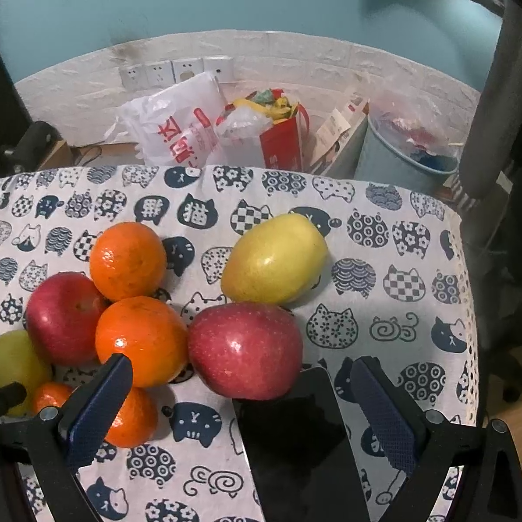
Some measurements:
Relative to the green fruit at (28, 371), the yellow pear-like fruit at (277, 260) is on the right in the image.
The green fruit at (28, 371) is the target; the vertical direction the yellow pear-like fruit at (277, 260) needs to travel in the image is down.
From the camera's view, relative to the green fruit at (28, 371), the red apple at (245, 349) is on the right.
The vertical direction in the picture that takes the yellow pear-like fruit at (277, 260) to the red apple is down.
